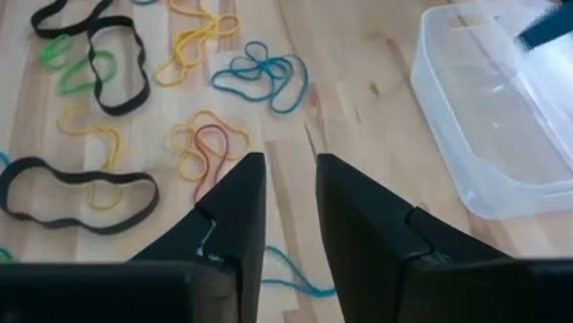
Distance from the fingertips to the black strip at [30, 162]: 0.382 metres.
